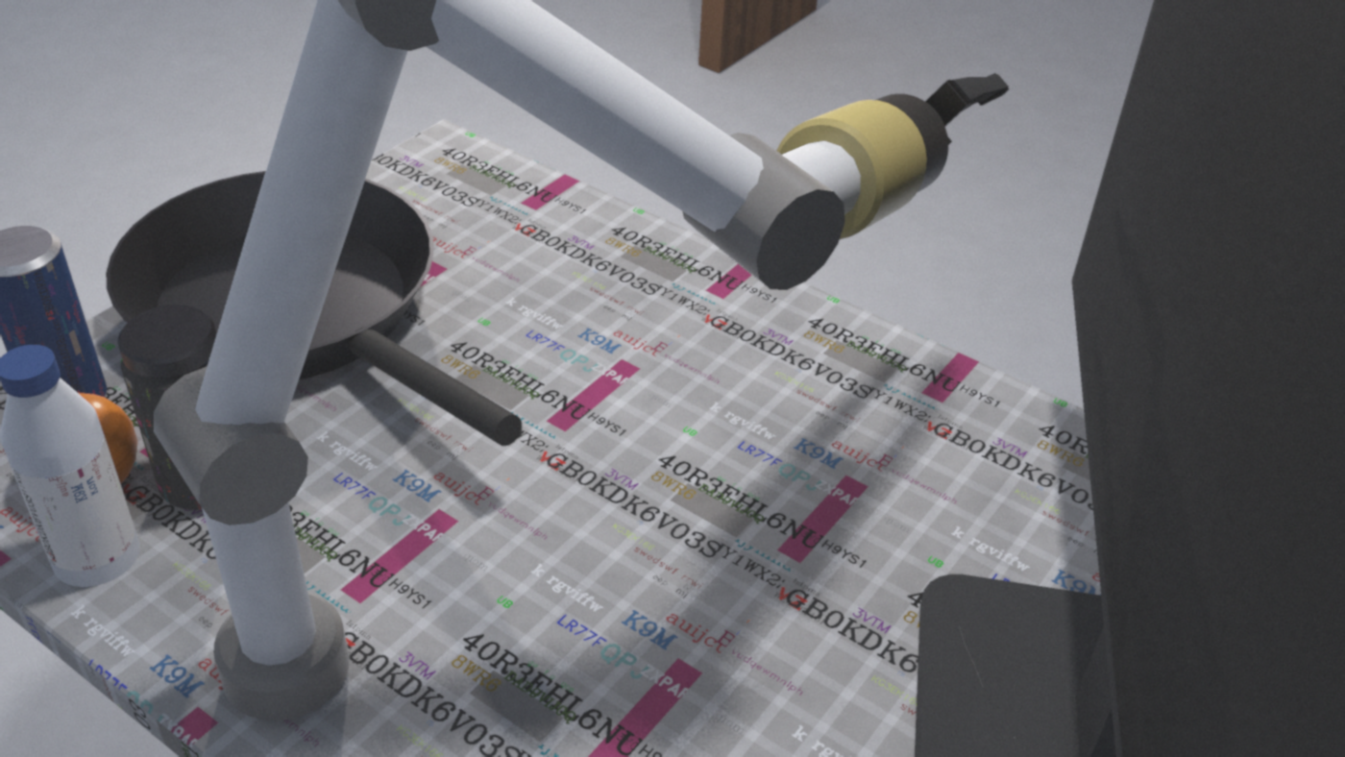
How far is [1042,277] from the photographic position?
86.98 inches

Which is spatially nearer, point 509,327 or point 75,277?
point 509,327

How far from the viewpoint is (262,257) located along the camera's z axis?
59.9cm

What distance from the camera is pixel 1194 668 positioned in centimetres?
53.6

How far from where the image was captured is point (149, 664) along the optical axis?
0.782m

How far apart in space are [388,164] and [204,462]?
0.615 meters

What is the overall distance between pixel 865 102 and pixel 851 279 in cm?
146.1

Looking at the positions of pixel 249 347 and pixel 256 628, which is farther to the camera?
pixel 256 628

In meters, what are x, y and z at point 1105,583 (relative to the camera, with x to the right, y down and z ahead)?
(0.228, 0.108, 0.705)

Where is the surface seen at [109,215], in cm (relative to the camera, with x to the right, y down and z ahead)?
(-94.3, -27.3, 223.9)

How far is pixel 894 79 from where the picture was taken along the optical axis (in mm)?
2697

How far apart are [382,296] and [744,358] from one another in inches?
11.28

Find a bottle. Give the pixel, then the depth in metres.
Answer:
(64,471), 0.762 metres

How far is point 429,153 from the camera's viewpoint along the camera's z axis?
1210mm

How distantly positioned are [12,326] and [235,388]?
0.336m

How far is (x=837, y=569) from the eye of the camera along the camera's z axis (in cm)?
85.7

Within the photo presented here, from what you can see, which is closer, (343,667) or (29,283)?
(343,667)

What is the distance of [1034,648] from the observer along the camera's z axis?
0.803 metres
